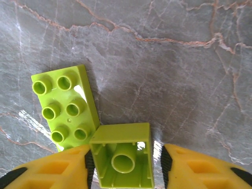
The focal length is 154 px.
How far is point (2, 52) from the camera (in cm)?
10.0
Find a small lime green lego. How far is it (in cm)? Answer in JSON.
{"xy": [123, 158], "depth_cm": 9.1}
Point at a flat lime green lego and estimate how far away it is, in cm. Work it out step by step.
Pixel: (65, 106)
Endpoints: (42, 114), (93, 100)
Apparent size = √((93 − 42)² + (114 − 100)²) = 53 px
True size ≈ 3.2 cm
Depth = focal length × true size / apparent size = 154 × 3.2 / 53 = 9.3 cm
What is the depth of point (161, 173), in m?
0.11
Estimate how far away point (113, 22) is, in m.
0.08
